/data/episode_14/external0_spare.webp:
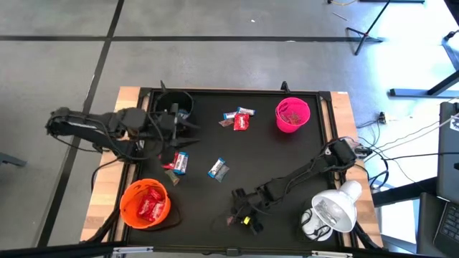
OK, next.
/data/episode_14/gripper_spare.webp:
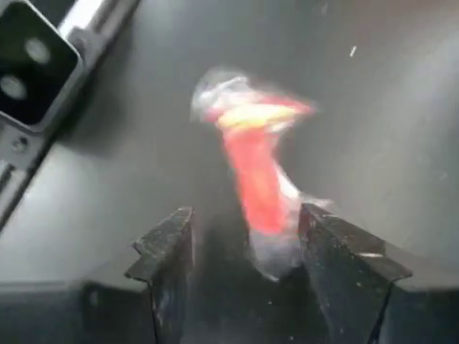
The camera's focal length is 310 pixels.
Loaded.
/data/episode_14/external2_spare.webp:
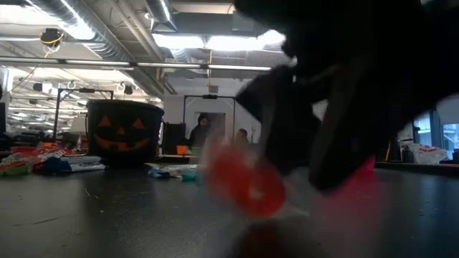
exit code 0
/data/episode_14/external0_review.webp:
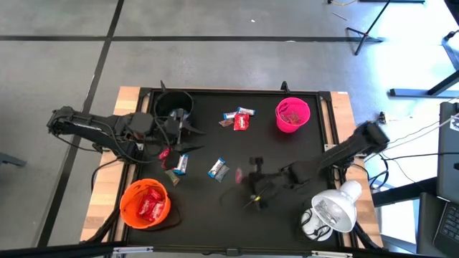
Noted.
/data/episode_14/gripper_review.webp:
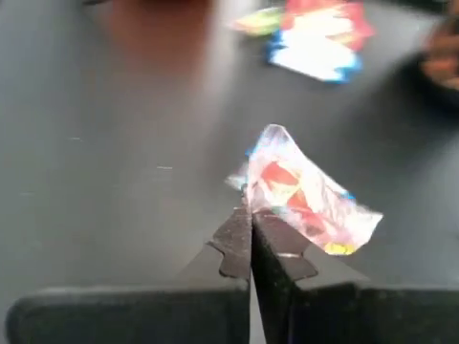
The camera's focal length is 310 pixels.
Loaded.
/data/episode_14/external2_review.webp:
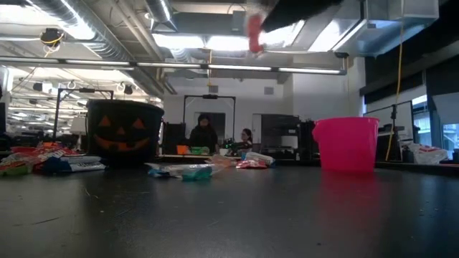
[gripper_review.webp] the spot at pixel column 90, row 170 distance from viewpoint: 25.1 centimeters.
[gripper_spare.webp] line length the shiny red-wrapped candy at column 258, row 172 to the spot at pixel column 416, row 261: 7.0 centimeters.
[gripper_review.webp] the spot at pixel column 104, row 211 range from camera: 24.2 centimeters.
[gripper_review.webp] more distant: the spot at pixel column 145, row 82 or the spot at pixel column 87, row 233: The spot at pixel column 145, row 82.
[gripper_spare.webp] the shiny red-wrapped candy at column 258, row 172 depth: 12.9 centimeters.
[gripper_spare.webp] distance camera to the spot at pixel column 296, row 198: 12.6 centimeters.
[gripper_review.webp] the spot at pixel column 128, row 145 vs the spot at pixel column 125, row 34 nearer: The spot at pixel column 128, row 145.
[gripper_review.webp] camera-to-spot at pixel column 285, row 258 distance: 6.9 centimeters.
